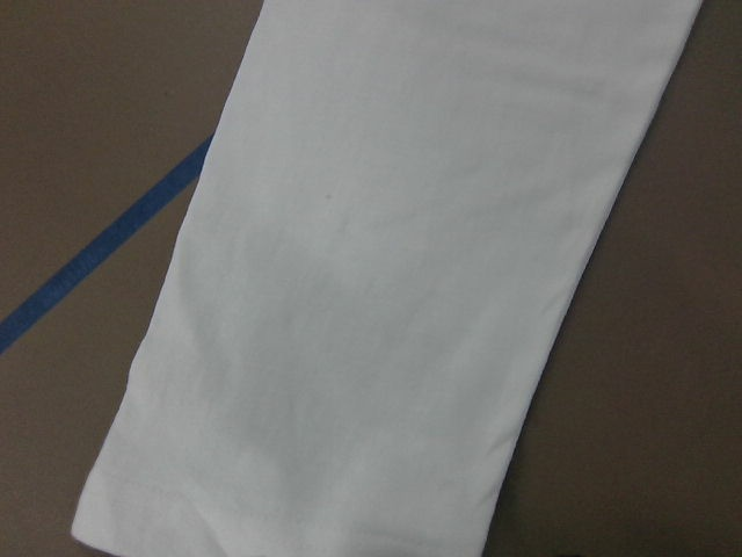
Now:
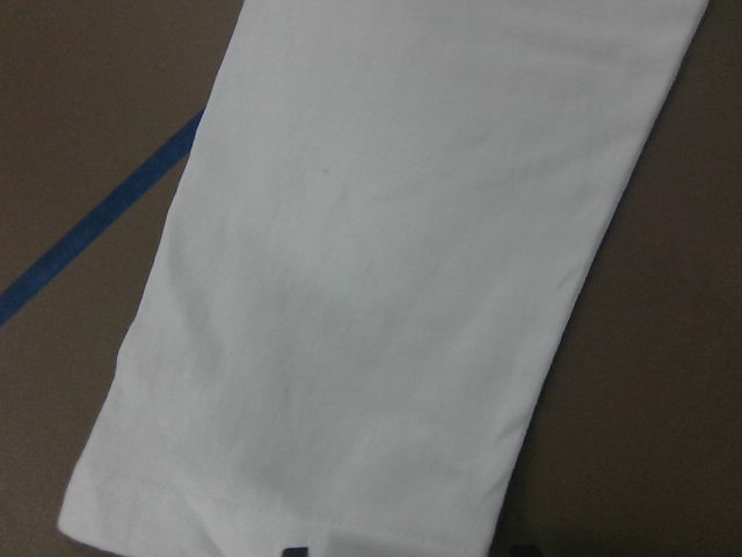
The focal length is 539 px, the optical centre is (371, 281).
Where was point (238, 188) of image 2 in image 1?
[246, 211]
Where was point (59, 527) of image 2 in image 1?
[73, 533]
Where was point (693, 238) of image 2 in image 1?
[669, 265]
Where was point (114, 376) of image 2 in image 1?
[126, 389]
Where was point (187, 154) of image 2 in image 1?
[197, 178]
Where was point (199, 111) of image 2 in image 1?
[209, 137]
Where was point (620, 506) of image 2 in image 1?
[602, 513]
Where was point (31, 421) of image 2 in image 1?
[45, 432]
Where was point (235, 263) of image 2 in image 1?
[243, 283]
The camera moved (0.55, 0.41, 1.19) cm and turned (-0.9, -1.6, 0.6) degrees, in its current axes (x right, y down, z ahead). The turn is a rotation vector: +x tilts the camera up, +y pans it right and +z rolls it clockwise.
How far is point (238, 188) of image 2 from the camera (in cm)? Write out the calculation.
In image 1: (246, 211)
Lens distortion: small
With the camera's turn undone = (246, 211) rotated by (0.9, 1.6, -0.6) degrees = (261, 204)
Shift in x = 261 − 238 = 23 px
Pixels from centre = 261 − 371 = -110 px
Depth = (focal length × move right − pixels from centre × move ahead) ÷ shift = (539 × 0.55 − (-110) × 1.19) ÷ 23 = (296.45 − (-130.9)) ÷ 23 = 427.35 ÷ 23 = 18.6 cm
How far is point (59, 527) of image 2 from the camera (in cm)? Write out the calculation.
In image 1: (73, 533)
Lens distortion: small
With the camera's turn undone = (73, 533) rotated by (0.9, 1.6, -0.6) degrees = (97, 522)
Shift in x = 97 − 59 = 38 px
Pixels from centre = 97 − 371 = -274 px
Depth = (focal length × move right − pixels from centre × move ahead) ÷ shift = (539 × 0.55 − (-274) × 1.19) ÷ 38 = (296.45 − (-326.06)) ÷ 38 = 622.51 ÷ 38 = 16.4 cm
